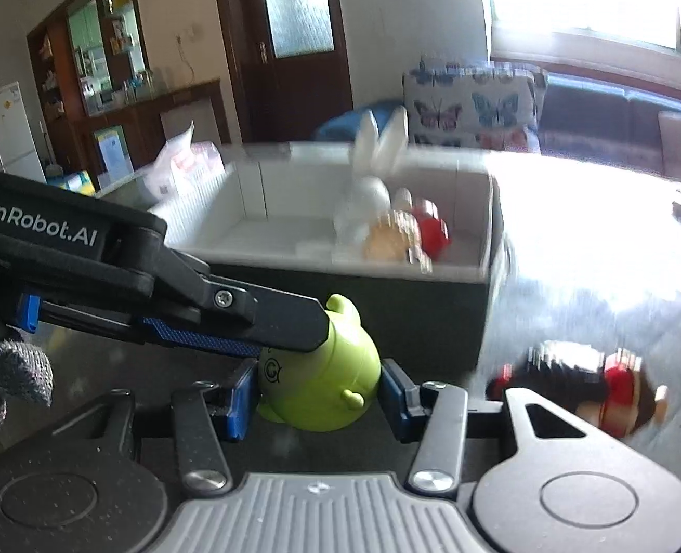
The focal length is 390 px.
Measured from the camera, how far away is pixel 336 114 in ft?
7.422

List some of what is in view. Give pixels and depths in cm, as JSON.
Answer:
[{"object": "alien toy", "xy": [324, 382], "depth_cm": 12.8}, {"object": "box", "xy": [371, 299], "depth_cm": 21.0}, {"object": "doll", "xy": [584, 393], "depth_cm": 14.3}, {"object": "counter", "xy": [631, 278], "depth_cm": 27.5}, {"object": "rabbit", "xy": [366, 206], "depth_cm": 30.6}]

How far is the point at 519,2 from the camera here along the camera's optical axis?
184.5 centimetres

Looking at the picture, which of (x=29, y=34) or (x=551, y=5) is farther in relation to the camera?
(x=29, y=34)

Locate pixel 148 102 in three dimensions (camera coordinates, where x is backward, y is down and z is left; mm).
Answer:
(-1882, -1018, 1103)

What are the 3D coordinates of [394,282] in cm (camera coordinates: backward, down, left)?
(-19.8, 0.3, -2.8)

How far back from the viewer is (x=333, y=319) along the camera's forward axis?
0.137 meters

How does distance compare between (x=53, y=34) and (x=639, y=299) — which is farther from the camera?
(x=53, y=34)

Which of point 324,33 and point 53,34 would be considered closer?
point 324,33

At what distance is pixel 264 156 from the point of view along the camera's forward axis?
0.678 metres

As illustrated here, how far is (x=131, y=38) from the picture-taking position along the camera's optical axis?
2496mm

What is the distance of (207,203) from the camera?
0.377 metres

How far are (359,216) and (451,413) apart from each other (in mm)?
235

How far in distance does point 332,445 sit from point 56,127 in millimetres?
5040

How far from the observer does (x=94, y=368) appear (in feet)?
0.823

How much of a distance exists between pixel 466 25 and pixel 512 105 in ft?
1.922

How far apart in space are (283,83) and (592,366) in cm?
258.3

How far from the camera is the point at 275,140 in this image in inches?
100.12
